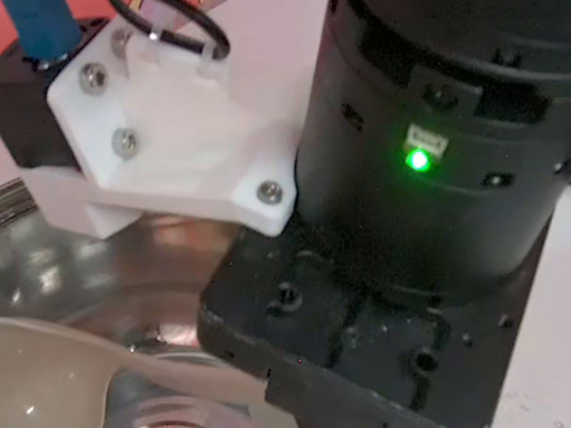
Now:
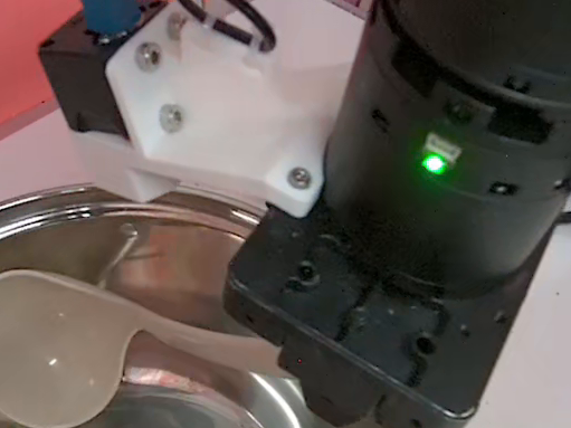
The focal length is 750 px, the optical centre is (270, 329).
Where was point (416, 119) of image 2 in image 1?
moved
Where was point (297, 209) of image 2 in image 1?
moved
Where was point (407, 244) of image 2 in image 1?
moved
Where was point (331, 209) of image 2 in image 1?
moved
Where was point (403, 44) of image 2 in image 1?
moved
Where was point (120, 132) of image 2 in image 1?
moved
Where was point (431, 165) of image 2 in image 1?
moved
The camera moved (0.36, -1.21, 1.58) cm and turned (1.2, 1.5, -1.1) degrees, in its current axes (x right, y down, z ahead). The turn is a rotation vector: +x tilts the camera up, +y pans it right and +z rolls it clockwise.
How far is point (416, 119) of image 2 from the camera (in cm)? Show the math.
Match in image 1: it moved, so can't triangulate
Depth by eye ≈ 14.8 cm
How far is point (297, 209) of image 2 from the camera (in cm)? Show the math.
Match in image 1: it moved, so can't triangulate
Depth by eye ≈ 18.6 cm
